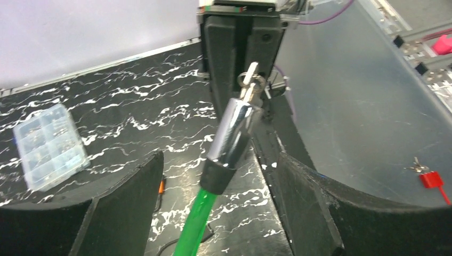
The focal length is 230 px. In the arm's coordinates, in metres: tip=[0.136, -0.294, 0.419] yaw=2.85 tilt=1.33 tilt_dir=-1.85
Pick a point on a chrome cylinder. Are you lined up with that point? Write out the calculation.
Chrome cylinder: at (233, 131)
Where the gripper would land if lowered vertically: (230, 218)
Error right in the picture ≈ 0.010 m
Error up in the picture ≈ 0.007 m
Picture right, in the arm's axes = (cos(yaw), sin(yaw)) = (cos(2.85), sin(2.85)) = (-0.958, 0.287)
Picture up, in the arm's axes = (-sin(yaw), cos(yaw)) = (-0.287, -0.958)
Move = error right · picture right + error up · picture up = 0.010 · (-0.958, 0.287) + 0.007 · (-0.287, -0.958) = (-0.012, -0.004) m
New position = tip + move = (0.136, -0.294) + (-0.012, -0.004) = (0.124, -0.298) m
Distance to move = √((-0.012)² + (-0.004)²) = 0.013 m
Lined up (within 0.02 m)? 0.013 < 0.02, so yes
